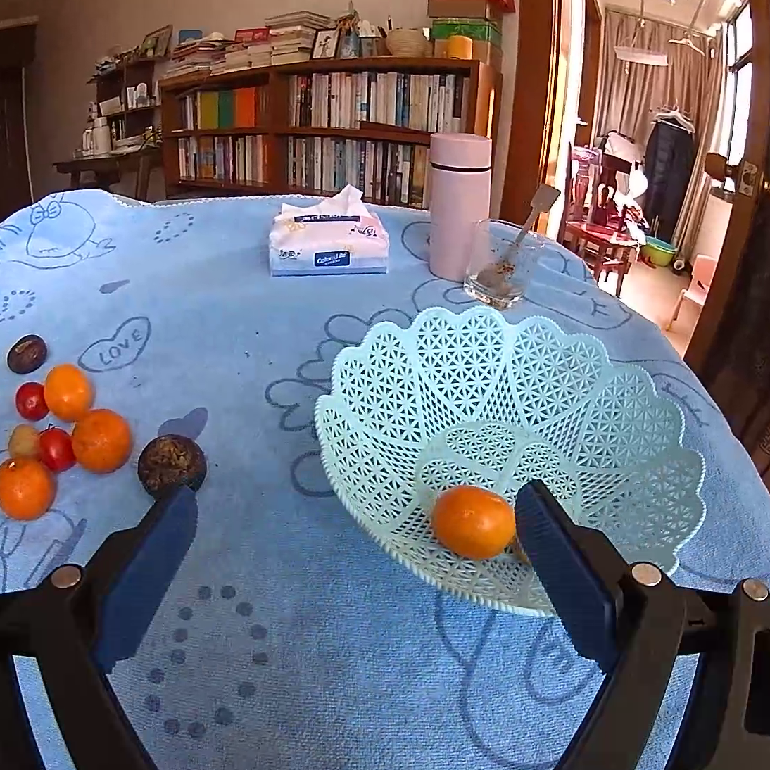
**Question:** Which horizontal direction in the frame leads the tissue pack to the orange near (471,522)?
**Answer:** right

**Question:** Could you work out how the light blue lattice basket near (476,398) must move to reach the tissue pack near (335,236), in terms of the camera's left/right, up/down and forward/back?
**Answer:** 10.2 centimetres to the left, 15.9 centimetres up and 15.2 centimetres forward

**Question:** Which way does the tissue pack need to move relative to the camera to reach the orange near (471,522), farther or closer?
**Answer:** closer

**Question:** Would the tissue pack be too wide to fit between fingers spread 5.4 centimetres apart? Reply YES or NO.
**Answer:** YES

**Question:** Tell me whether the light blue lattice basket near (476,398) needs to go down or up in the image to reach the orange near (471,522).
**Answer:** down

